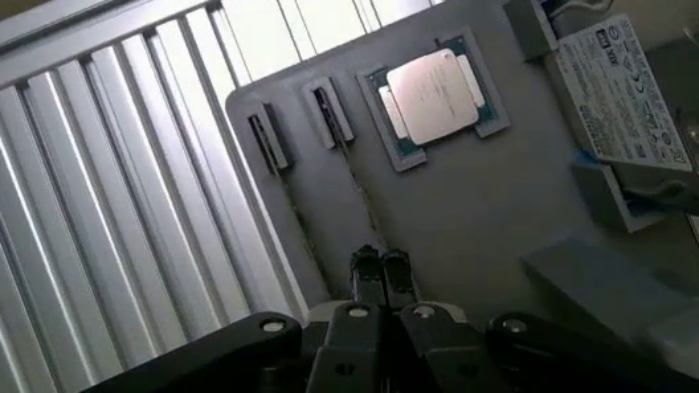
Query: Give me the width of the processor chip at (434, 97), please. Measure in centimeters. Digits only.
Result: 4.8
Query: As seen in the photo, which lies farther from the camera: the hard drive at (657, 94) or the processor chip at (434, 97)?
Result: processor chip
